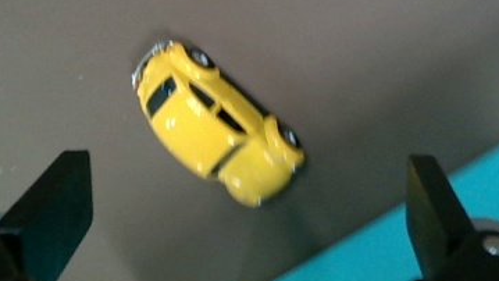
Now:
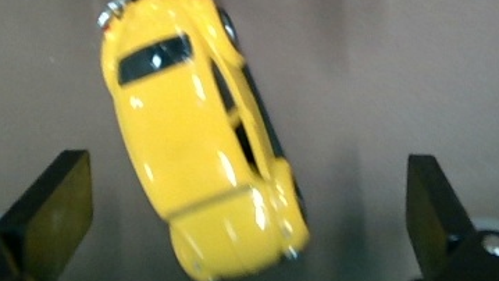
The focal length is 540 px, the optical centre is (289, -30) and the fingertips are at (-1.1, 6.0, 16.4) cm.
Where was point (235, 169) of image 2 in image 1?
[230, 134]
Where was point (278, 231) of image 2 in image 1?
[280, 160]
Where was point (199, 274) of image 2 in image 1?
[249, 202]
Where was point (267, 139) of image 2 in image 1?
[252, 109]
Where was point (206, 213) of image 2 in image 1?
[229, 165]
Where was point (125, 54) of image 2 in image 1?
[148, 98]
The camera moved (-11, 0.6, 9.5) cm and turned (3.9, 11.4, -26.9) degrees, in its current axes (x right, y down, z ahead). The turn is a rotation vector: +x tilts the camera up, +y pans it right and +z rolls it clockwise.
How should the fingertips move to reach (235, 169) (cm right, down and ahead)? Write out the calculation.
In image 1: (230, 134)
Lens distortion: small
Corrected for the turn = (230, 134) rotated by (-3.9, -11.4, 26.9) degrees = (35, 110)
Parallax in x = 35 - 235 = -200 px
Pixels from centre = 35 - 289 = -254 px
Depth = (focal length * move right - pixels from centre * move ahead) / parallax = (540 * (-11) - (-254) * 9.5) / (-200) = (-5940 - (-2413)) / (-200) = -3527 / (-200) = 17.6 cm
Right of the camera = (x - centre x) * depth / focal length = (235 - 289) * 17.6 / 540 = -1.8 cm
Down from the camera = (y - centre y) * depth / focal length = (169 - (-30)) * 17.6 / 540 = 6.5 cm
From the fingertips = (right, down, depth) - fingertips = (-1.8, 6.5, 17.6) - (-1.1, 6.0, 16.4) = (-0.7, 0.5, 1.2) cm
Between the fingers? maybe
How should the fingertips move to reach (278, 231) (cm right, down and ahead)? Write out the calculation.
In image 1: (280, 160)
Lens distortion: small
Corrected for the turn = (280, 160) rotated by (-3.9, -11.4, 26.9) degrees = (72, 157)
Parallax in x = 72 - 278 = -206 px
Pixels from centre = 72 - 289 = -217 px
Depth = (focal length * move right - pixels from centre * move ahead) / parallax = (540 * (-11) - (-217) * 9.5) / (-206) = (-5940 - (-2061.5)) / (-206) = -3878.5 / (-206) = 18.8 cm
Right of the camera = (x - centre x) * depth / focal length = (278 - 289) * 18.8 / 540 = -0.4 cm
Down from the camera = (y - centre y) * depth / focal length = (231 - (-30)) * 18.8 / 540 = 9.1 cm
From the fingertips = (right, down, depth) - fingertips = (-0.4, 9.1, 18.8) - (-1.1, 6.0, 16.4) = (0.7, 3.1, 2.4) cm
Between the fingers? no
